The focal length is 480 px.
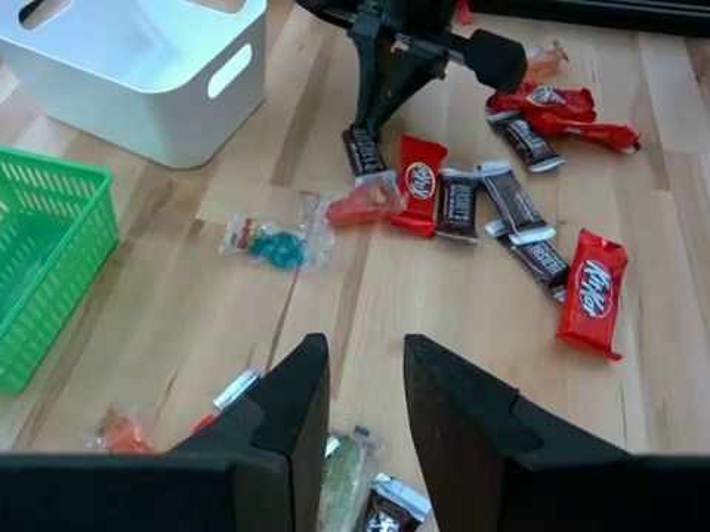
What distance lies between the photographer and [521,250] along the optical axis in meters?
0.342

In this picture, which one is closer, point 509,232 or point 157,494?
point 157,494

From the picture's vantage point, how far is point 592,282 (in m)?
0.319

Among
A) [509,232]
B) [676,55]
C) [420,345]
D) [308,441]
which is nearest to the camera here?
[308,441]

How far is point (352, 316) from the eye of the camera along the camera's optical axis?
1.027ft

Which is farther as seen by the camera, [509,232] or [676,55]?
[676,55]

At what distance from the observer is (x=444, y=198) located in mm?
365

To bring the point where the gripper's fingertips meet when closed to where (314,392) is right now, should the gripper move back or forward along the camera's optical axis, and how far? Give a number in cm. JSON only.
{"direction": "back", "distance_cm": 3.4}

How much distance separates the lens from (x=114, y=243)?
32.8cm

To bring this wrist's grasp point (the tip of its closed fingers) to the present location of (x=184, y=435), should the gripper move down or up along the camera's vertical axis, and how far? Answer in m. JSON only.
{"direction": "down", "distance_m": 0.077}

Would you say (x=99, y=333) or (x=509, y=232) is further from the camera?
(x=509, y=232)

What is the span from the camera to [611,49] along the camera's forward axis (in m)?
0.492

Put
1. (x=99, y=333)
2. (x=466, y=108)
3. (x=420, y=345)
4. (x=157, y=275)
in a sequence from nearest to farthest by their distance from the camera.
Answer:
(x=420, y=345) → (x=99, y=333) → (x=157, y=275) → (x=466, y=108)

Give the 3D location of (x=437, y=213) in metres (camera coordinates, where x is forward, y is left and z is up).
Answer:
(0.363, -0.060, 0.039)

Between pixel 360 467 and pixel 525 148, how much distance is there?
27.8cm

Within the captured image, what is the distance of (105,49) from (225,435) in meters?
0.498

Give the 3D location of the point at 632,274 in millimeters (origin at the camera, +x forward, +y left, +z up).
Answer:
(343, -192, -6)

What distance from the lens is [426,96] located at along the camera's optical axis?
17.20 inches

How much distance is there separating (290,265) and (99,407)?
14.7 centimetres

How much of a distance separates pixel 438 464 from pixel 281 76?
424mm

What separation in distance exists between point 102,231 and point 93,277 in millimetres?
33

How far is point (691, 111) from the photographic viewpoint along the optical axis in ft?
1.457

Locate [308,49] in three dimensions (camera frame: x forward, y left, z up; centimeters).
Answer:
(46.6, 4.6, 21.2)

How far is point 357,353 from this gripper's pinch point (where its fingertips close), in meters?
0.192

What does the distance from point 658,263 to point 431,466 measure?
1.087 ft

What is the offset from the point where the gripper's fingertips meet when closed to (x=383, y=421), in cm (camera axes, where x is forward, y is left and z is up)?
(16.7, -1.3, -7.0)

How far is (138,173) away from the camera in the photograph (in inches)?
14.57
